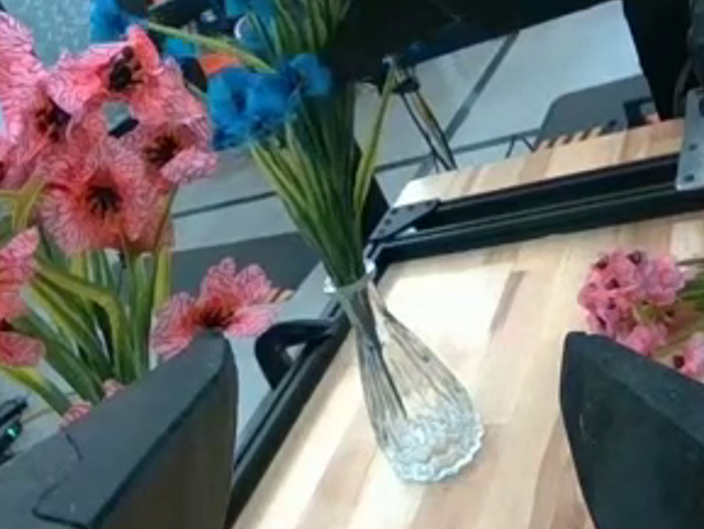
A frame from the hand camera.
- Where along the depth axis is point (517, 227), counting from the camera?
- 0.713 meters from the camera.
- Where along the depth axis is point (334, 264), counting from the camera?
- 0.452 meters from the camera.
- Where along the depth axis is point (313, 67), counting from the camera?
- 0.353 meters from the camera.
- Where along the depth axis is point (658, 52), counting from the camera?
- 0.920 meters from the camera.
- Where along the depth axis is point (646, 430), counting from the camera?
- 0.084 meters from the camera.
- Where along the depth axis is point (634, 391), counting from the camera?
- 0.087 meters from the camera.
